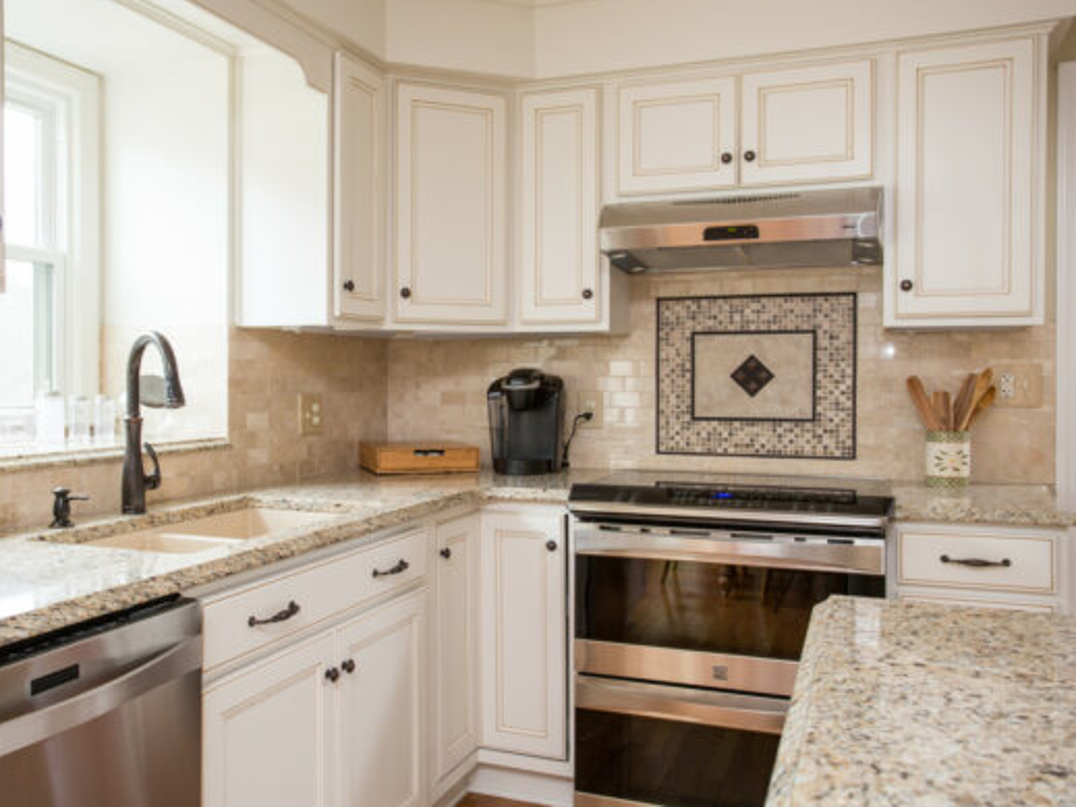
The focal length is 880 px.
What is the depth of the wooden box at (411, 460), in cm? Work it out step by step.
Edge pixels: (359, 458), (480, 458)
Real size: about 40.4 cm
Apparent size = 480 - 359 = 121 px
Distance from the camera = focal length * real size / apparent size = 880 * 40.4 / 121 = 293.8 cm
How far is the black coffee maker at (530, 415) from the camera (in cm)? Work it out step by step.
Edge pixels: (525, 368), (525, 475)
Real size: about 36.0 cm
Apparent size = 475 - 368 = 107 px
Distance from the camera = focal length * real size / apparent size = 880 * 36.0 / 107 = 296.1 cm
